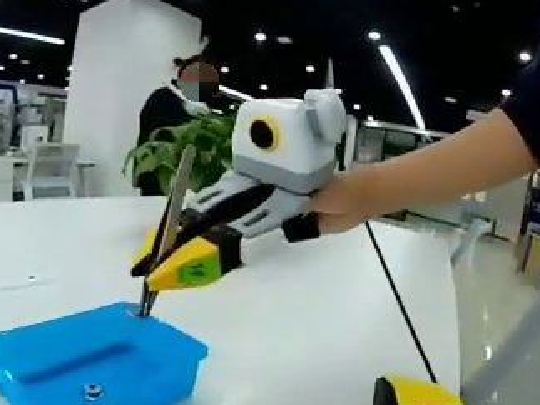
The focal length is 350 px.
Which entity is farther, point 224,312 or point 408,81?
point 408,81

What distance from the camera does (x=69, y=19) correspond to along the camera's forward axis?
12.236 feet

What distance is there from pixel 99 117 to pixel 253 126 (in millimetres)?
3326

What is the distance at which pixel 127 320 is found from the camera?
1.091 feet

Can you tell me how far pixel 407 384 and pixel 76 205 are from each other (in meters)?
1.12

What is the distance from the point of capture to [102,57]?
10.144 ft

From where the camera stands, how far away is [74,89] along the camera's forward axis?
3.31 metres

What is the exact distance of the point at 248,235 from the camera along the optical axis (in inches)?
9.22

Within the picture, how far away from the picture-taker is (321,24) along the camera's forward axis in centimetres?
392.2

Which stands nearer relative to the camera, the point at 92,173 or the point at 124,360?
the point at 124,360

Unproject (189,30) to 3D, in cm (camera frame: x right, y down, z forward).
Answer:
(-81.6, -197.9, 364.4)

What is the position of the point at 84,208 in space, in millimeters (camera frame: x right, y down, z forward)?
(-567, 14, 979)

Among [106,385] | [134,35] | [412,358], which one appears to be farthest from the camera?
[134,35]

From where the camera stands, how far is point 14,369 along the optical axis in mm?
221

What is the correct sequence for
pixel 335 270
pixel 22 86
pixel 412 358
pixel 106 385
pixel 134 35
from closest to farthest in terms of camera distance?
pixel 106 385 → pixel 412 358 → pixel 335 270 → pixel 134 35 → pixel 22 86

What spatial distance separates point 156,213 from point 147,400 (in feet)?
2.94

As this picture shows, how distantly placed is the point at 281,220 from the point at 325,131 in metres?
0.07

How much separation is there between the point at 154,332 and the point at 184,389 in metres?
0.07

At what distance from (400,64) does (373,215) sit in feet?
16.03

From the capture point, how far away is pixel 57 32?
3.99m

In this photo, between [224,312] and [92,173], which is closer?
[224,312]

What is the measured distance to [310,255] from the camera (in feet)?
2.96

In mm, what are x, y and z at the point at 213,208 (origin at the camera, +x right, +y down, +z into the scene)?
(-43, 4, 266)
